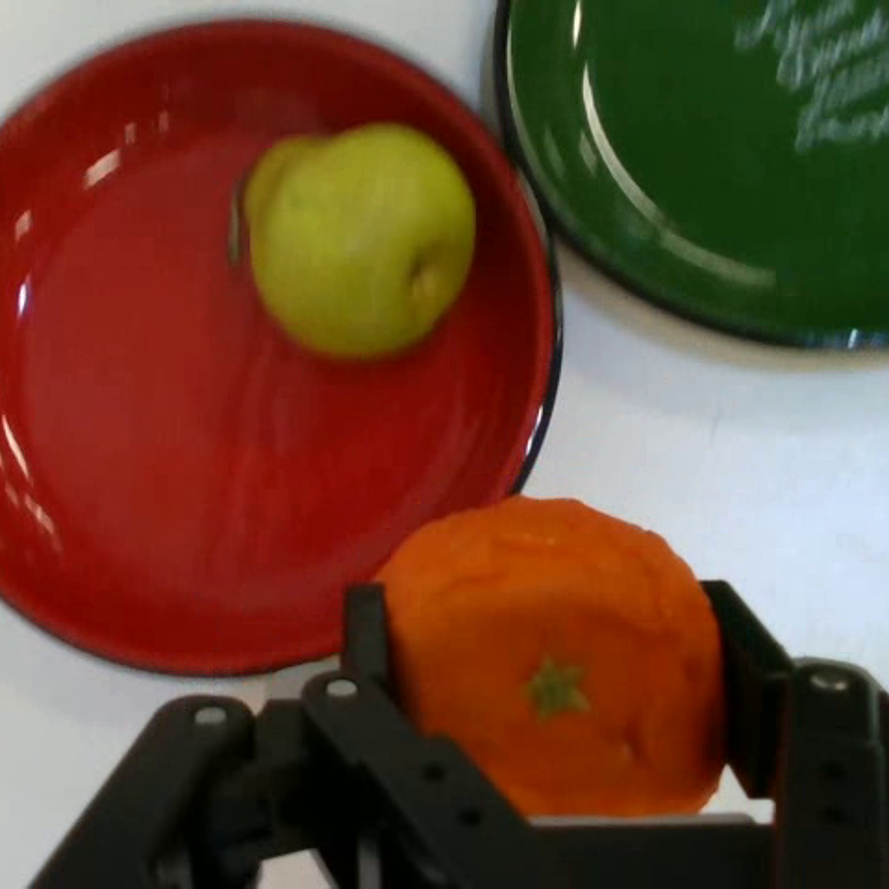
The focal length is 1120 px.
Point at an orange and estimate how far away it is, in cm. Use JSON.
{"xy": [552, 658], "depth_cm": 15.3}
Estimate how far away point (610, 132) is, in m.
0.412
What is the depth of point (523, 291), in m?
0.391
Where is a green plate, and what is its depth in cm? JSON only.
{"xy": [665, 184], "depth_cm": 40.7}
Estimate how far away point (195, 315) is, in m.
0.439
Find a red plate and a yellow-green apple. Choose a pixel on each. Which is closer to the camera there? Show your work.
Red plate: at (110, 465), depth ≈ 43.7 cm
Yellow-green apple: at (360, 237), depth ≈ 36.1 cm
Compare the depths: 36.1 < 43.7
Closer: yellow-green apple
